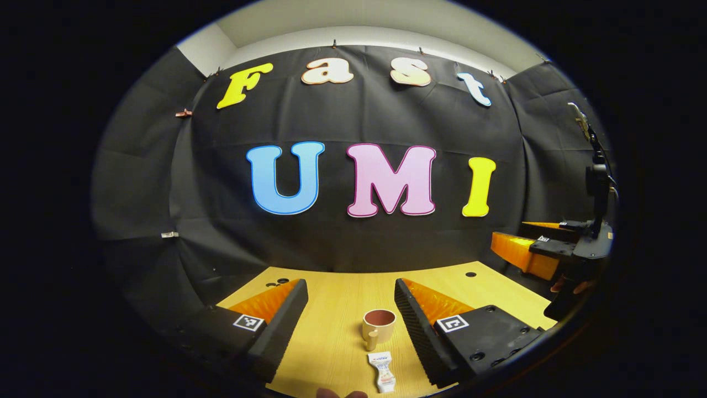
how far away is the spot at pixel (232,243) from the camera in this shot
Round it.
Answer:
About 0.67 m.
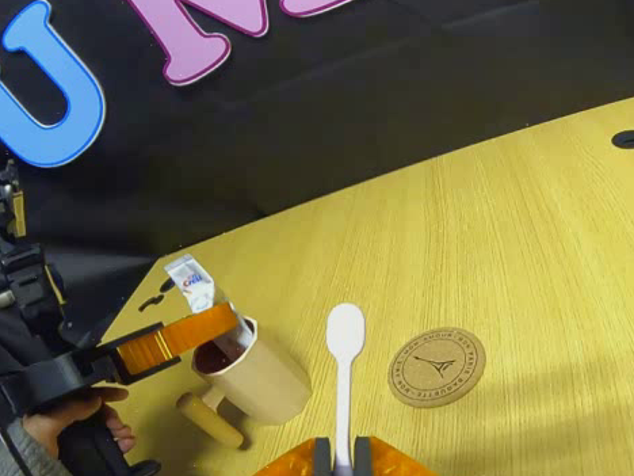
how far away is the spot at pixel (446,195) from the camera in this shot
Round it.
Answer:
About 0.58 m.
